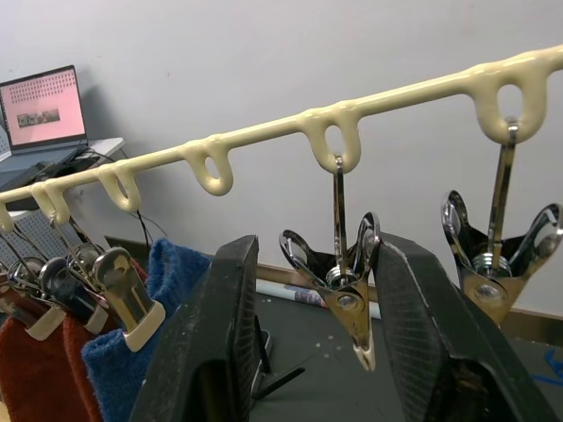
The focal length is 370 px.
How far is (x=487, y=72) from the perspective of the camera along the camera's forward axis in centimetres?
9.2

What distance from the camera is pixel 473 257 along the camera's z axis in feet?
0.336

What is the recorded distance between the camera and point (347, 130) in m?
0.104

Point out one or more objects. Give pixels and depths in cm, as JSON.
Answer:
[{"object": "empty metal clip", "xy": [344, 288], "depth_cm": 10.6}, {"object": "laptop", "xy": [41, 108], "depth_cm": 108.3}]

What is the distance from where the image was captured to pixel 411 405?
7.2cm

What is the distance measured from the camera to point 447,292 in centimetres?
7.0

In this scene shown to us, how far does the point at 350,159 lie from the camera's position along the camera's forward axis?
0.346 feet

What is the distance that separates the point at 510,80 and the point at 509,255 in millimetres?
47

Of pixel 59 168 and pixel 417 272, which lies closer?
pixel 417 272

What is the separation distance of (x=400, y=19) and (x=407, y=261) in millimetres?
722

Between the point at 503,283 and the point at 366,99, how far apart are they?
6.3cm

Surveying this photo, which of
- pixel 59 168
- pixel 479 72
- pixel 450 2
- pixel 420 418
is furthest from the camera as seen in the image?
pixel 59 168

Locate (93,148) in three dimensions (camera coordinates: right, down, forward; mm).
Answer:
(-527, -174, 1030)

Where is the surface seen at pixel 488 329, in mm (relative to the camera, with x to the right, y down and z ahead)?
(36, 20, 63)

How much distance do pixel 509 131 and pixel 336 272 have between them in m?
0.059

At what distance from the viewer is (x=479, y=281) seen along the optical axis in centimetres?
10.0

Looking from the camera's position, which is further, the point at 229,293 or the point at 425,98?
the point at 425,98

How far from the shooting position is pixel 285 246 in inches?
4.48
